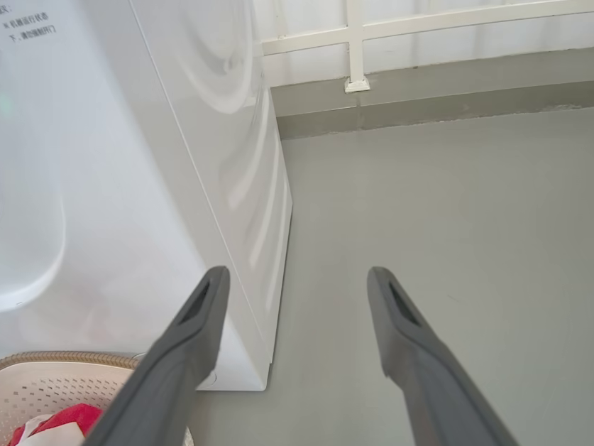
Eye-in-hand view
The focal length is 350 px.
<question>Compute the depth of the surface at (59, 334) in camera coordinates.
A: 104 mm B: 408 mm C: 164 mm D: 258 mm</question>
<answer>B</answer>
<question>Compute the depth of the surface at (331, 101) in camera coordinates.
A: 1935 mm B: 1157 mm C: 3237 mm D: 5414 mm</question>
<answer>B</answer>
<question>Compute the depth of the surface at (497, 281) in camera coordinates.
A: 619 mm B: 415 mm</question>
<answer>A</answer>
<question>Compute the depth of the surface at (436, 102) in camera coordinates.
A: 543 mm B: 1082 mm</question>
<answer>B</answer>
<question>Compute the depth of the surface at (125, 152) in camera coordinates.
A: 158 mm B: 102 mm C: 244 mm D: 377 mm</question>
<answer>C</answer>
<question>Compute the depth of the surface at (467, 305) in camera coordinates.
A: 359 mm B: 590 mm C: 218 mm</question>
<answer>B</answer>
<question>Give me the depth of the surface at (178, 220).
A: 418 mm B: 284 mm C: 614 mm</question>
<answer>B</answer>
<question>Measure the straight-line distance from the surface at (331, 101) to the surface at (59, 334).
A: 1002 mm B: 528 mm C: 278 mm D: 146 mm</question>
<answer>A</answer>
